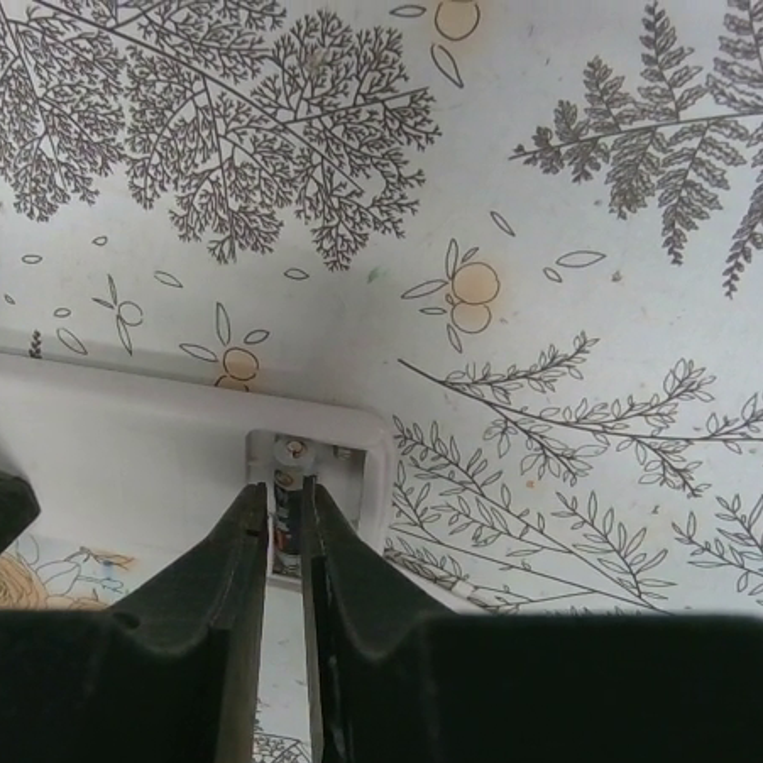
Query: How far away from the fingertips is the battery at pixel (295, 455)? Tell me briefly.
Result: Close to 1.5 cm.
